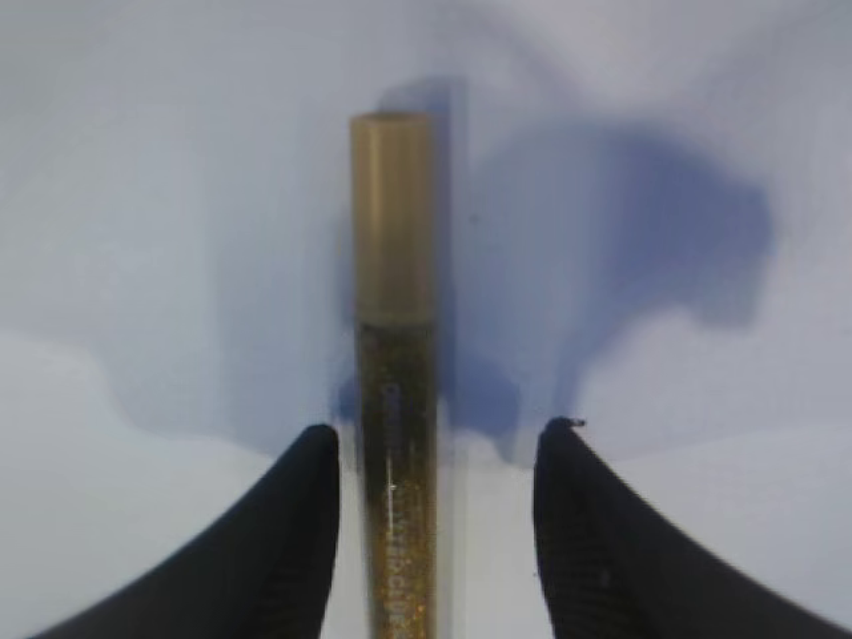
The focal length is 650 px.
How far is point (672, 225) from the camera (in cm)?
11.0
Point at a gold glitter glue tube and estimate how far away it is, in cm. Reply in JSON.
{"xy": [392, 143], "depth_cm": 9.8}
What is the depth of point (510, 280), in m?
0.11
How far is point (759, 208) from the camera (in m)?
0.11
